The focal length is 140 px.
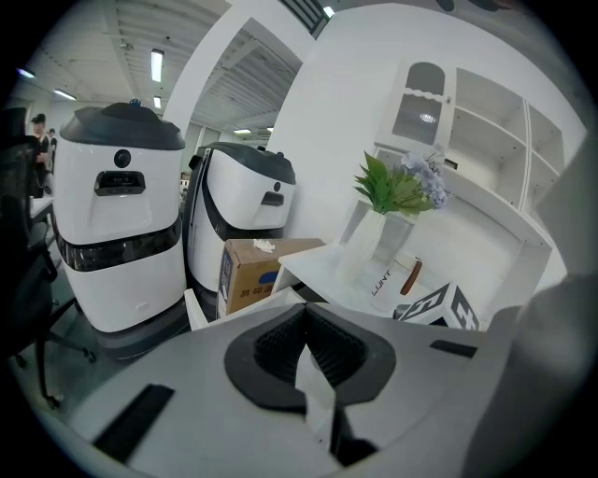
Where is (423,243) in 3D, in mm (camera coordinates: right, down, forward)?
(668, 29, 631)

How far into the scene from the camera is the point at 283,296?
1.455 feet

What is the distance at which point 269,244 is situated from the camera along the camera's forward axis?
23.18 inches

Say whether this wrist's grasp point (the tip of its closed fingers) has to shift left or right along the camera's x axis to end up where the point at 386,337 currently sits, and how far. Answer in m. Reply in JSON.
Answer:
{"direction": "right", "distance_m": 0.036}

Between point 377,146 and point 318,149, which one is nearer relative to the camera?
point 377,146

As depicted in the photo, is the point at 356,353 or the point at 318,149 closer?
the point at 356,353

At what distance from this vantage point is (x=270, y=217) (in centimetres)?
79.8

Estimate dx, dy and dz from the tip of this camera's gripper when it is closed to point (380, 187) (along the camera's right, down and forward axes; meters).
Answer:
(0.167, -0.166, 0.168)

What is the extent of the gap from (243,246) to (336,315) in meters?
0.494

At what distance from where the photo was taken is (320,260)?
18.55 inches

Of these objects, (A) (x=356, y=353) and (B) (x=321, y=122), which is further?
(B) (x=321, y=122)

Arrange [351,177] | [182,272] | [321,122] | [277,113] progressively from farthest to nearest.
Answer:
[277,113] > [321,122] > [351,177] > [182,272]

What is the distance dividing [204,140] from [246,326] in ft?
19.226

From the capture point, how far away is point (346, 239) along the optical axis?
65.7cm

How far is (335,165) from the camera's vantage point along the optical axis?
0.873m

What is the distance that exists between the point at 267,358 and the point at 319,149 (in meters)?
1.142

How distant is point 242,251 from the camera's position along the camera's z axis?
48.6cm

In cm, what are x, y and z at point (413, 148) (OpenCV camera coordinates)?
(44.8, -35.7, 42.1)

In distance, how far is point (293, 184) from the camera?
86.0 centimetres

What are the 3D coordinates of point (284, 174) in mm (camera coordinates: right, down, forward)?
(-93, -354, 740)

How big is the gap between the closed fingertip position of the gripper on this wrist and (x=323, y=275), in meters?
0.284

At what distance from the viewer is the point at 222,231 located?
0.635 metres

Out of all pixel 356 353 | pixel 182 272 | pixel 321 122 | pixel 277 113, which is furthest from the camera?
pixel 277 113

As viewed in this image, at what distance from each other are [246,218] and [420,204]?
0.672m

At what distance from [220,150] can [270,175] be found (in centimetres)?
27.4

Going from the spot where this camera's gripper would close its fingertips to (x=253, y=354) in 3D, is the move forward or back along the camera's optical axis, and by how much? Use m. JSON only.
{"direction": "back", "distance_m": 0.060}

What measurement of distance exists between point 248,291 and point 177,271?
0.405 m
